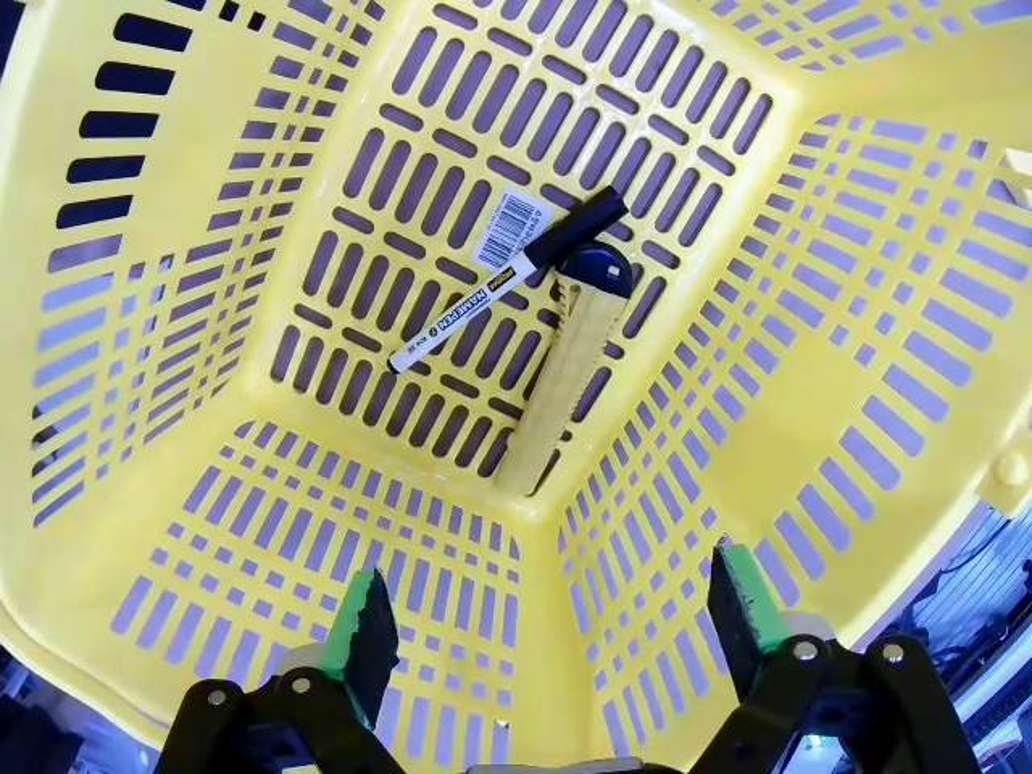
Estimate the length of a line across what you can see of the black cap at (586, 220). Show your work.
Physical size ≈ 5.0 cm
Opposite edges: (532, 262), (619, 196)
Size in pixels = √((619 − 532)² + (262 − 196)²) = 109 px
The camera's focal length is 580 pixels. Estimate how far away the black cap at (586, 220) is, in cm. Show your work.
Distance = focal length × physical size / size in pixels = 580 × 5.0 / 109 = 26.6 cm
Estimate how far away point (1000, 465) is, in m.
0.110
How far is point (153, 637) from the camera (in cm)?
17.4
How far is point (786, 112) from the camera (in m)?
0.239
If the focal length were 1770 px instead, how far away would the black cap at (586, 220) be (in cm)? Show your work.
Distance = focal length × physical size / size in pixels = 1770 × 5.0 / 109 = 81.2 cm
